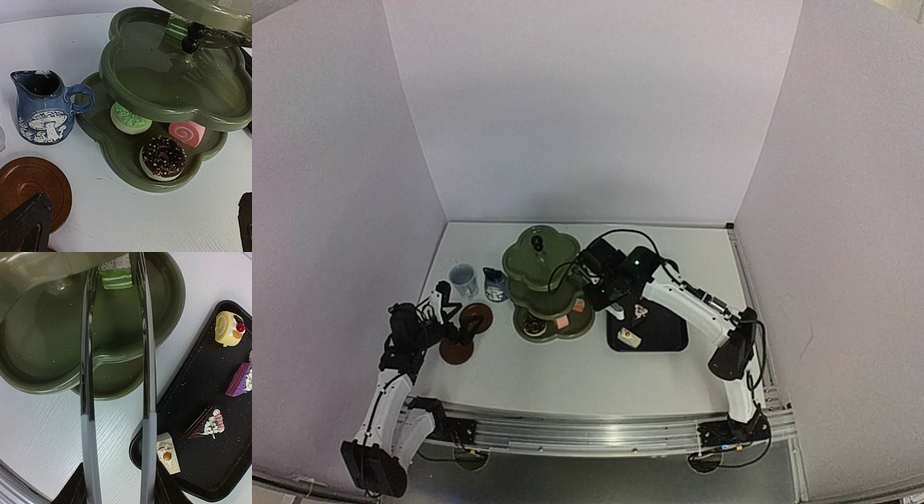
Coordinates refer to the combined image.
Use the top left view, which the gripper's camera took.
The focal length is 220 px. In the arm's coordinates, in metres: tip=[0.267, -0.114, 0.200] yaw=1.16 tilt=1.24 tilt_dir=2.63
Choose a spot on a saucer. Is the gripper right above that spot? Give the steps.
Saucer: at (31, 186)
Where the gripper would land: (100, 245)
Offset right in the image ≈ -0.098 m
Offset up in the image ≈ 0.061 m
Image right, in the arm's axes = (cos(yaw), sin(yaw)) = (cos(1.16), sin(1.16)) = (0.399, 0.917)
Image up, in the arm's axes = (-sin(yaw), cos(yaw)) = (-0.917, 0.399)
Move = offset right × image right + offset up × image up = -0.098 × (0.399, 0.917) + 0.061 × (-0.917, 0.399) = (-0.095, -0.066) m
New position = tip + move = (0.267, -0.114) + (-0.095, -0.066) = (0.172, -0.180) m
Distance to move = √((-0.095)² + (-0.066)²) = 0.116 m
Lined up (within 0.02 m)? 0.116 ≥ 0.02, so no
